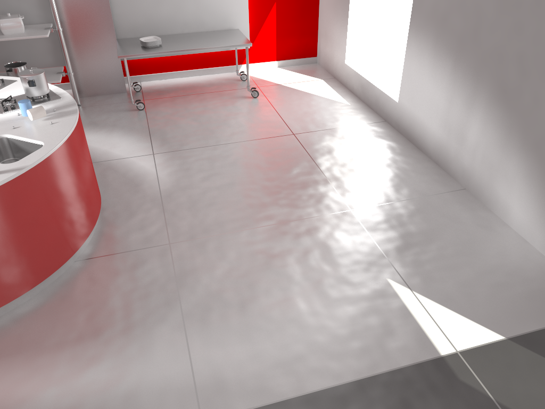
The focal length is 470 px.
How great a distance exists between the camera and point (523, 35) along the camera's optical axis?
328 centimetres

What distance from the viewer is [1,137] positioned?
319 centimetres

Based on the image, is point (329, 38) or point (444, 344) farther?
point (329, 38)

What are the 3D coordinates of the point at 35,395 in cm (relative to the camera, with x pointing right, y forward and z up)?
(-128, 255, -103)

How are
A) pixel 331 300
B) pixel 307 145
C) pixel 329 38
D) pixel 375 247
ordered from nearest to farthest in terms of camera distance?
1. pixel 331 300
2. pixel 375 247
3. pixel 307 145
4. pixel 329 38

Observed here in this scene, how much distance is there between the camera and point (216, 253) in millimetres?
3498

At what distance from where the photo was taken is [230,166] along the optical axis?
4565mm

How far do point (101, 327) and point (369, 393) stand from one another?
5.40 ft

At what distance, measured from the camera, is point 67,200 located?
3.22 m

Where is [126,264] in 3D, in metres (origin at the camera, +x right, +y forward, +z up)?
(-1.05, 3.41, -0.44)

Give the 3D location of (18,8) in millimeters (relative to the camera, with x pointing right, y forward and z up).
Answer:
(-2906, 5408, 2241)

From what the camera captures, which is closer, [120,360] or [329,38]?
[120,360]

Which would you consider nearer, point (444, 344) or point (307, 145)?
point (444, 344)

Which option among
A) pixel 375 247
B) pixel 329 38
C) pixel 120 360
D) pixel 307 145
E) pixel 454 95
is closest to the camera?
pixel 120 360

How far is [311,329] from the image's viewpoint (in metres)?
2.90

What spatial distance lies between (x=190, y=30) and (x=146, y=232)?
3400 mm

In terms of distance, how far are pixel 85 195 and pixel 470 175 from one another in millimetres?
3160

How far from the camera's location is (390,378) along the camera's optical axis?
2.61 meters

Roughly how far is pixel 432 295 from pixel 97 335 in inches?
84.7

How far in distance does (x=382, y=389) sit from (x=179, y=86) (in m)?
4.99

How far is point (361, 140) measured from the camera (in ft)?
16.4

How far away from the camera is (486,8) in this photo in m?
3.58

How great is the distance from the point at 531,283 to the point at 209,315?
2.17 meters
